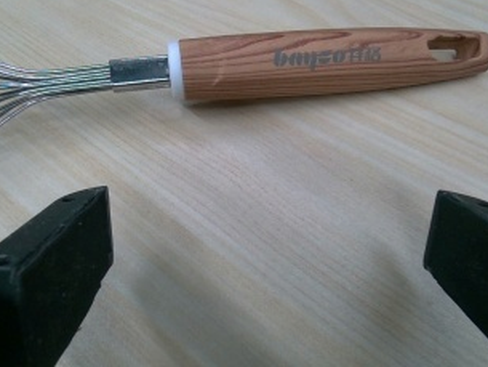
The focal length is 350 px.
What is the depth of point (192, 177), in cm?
12.2
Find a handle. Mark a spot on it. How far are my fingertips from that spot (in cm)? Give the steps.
Where the fingertips would meet: at (260, 195), depth ~ 11.2 cm
Handle: at (303, 63), depth ~ 12.0 cm
Ahead = object depth - fingertip depth = 12.0 - 11.2 = 0.8 cm
Right of the fingertips ~ 1.5 cm
Down from the fingertips ~ -4.5 cm
Total distance = sqrt(ahead**2 + right**2 + down**2) = sqrt(0.8**2 + 1.5**2 + (-4.5)**2) = 4.8 cm
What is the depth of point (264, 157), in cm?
12.5
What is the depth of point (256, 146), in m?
0.127
